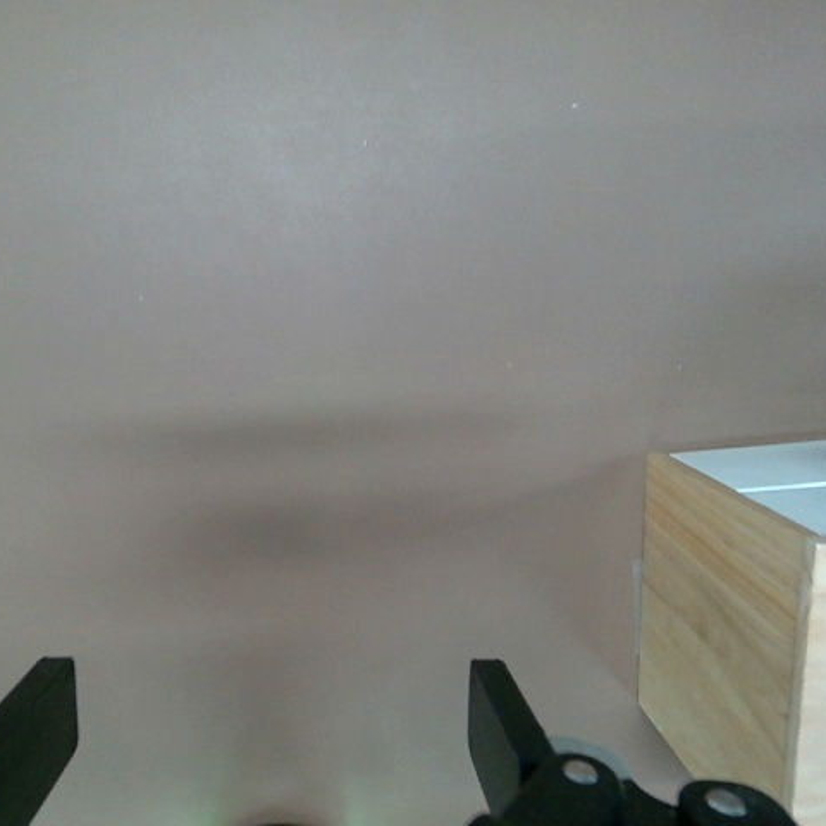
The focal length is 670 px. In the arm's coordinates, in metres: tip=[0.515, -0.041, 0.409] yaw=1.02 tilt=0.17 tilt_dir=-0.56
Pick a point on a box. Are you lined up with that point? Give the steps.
Box: pixel (752, 529)
Going straight down, the gripper lands at: (305, 371)
Offset right in the picture ~ 0.303 m
Offset up in the picture ~ -0.087 m
Picture right, in the arm's axes = (cos(yaw), sin(yaw)) = (cos(1.02), sin(1.02)) = (0.523, 0.852)
Picture up, in the arm's axes = (-sin(yaw), cos(yaw)) = (-0.852, 0.523)
Move = offset right * picture right + offset up * picture up = 0.303 * (0.523, 0.852) + (-0.087) * (-0.852, 0.523) = (0.233, 0.213) m
Goal = tip + move = (0.515, -0.041) + (0.233, 0.213) = (0.748, 0.172) m
Length of the move = sqrt(0.233**2 + 0.213**2) = 0.316 m
Lined up (within 0.02 m)? 0.316 >= 0.02, so no
